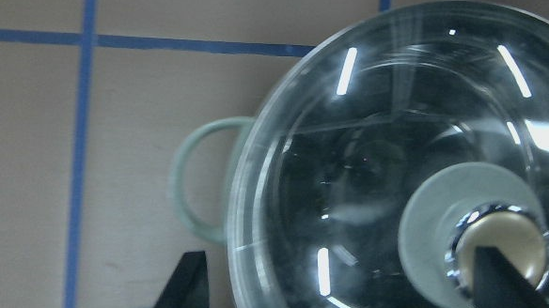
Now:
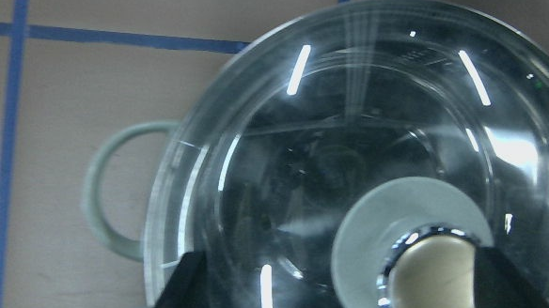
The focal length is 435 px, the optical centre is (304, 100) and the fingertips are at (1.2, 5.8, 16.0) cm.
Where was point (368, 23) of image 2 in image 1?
[413, 26]
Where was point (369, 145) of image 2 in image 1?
[414, 139]
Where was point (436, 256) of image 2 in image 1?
[496, 231]
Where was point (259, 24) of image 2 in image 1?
[305, 28]
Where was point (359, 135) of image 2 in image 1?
[404, 130]
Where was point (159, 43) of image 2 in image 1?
[215, 48]
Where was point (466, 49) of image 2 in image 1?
[509, 45]
